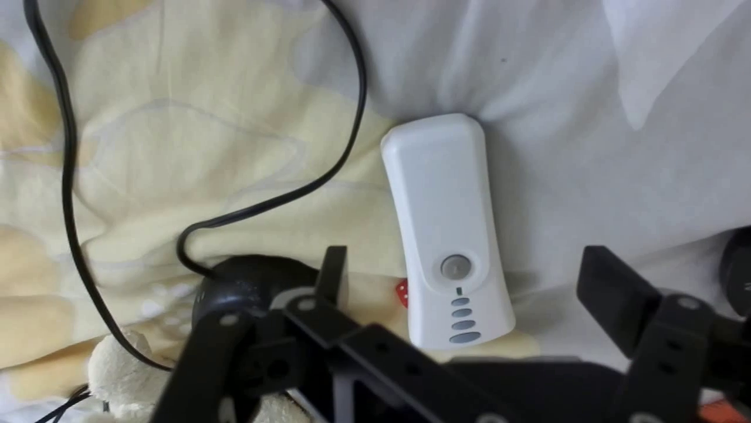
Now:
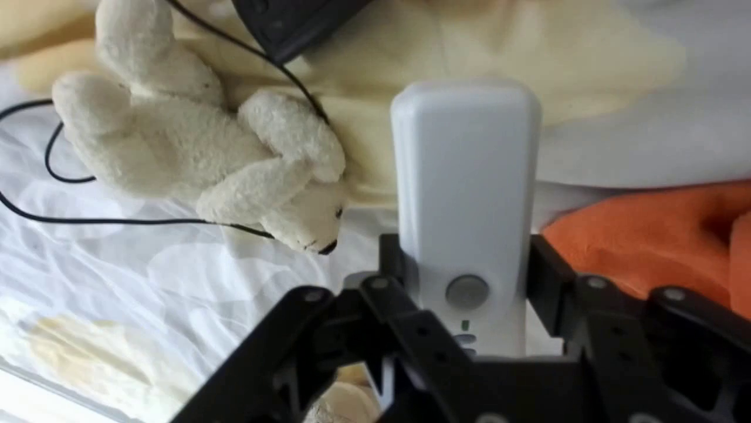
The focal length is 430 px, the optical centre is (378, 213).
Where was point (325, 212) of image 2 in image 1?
out of view
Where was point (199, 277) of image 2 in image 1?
out of view
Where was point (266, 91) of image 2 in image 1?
hidden
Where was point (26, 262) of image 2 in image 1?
out of view
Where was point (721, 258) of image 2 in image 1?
out of view
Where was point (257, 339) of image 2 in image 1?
on the gripper
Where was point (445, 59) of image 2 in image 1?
hidden
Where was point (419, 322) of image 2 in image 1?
on the gripper
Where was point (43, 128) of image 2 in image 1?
[32, 419]
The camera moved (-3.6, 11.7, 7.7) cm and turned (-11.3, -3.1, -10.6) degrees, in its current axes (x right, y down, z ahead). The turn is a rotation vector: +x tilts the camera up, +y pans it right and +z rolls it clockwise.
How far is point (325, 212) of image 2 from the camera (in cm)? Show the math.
In image 1: out of view, so can't triangulate
Depth by eye ≈ 28.7 cm
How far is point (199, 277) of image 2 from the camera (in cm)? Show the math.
In image 1: out of view, so can't triangulate
Depth by eye ≈ 48.0 cm
